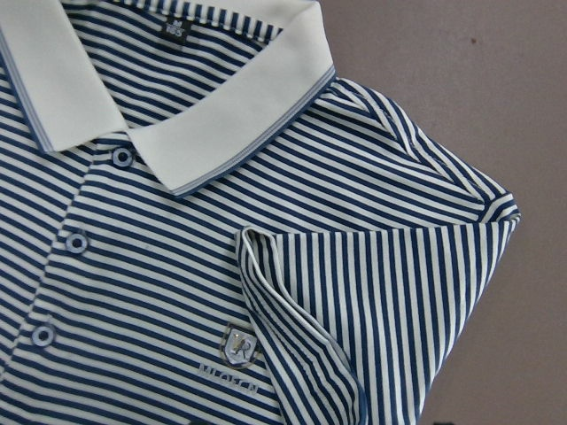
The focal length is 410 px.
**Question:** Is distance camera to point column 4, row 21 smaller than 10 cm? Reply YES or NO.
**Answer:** NO

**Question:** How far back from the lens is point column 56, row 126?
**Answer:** 21.0 cm

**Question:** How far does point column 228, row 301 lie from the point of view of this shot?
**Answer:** 21.4 cm

